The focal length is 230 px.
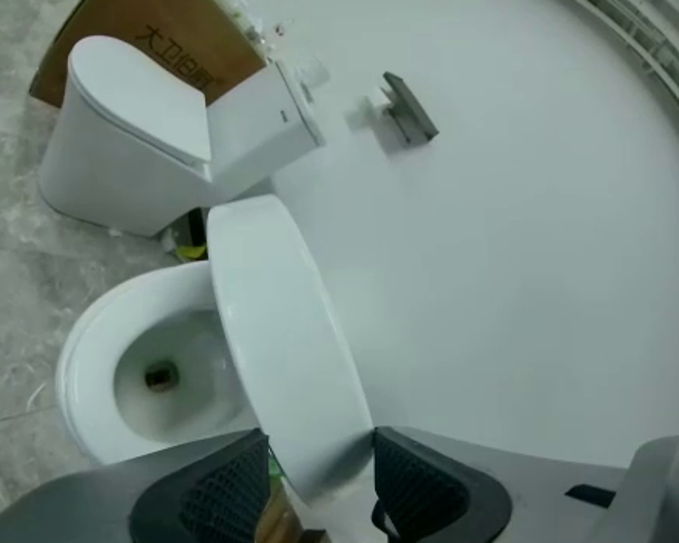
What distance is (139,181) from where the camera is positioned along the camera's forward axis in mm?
481

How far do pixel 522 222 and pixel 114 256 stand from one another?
127.3 centimetres

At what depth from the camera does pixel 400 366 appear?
66.9 centimetres

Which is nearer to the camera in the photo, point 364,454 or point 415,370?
point 364,454

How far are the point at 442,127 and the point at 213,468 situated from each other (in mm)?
981

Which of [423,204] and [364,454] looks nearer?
[364,454]

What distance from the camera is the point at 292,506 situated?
639 mm

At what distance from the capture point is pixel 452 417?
0.598 metres

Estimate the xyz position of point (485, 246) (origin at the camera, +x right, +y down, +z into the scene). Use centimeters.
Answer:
(43.7, -8.8, 66.3)

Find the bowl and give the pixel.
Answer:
(128,387)

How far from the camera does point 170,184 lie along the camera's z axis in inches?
21.41

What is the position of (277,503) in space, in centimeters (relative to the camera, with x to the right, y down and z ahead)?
(-21.7, 85.4, 58.4)

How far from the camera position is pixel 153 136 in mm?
400

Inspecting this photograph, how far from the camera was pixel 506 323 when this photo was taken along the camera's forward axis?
61.0 cm

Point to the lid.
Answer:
(280,338)

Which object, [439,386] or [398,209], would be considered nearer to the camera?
[439,386]

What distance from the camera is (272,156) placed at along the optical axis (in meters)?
0.618

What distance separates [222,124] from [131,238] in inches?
19.45

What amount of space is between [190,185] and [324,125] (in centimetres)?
55.7
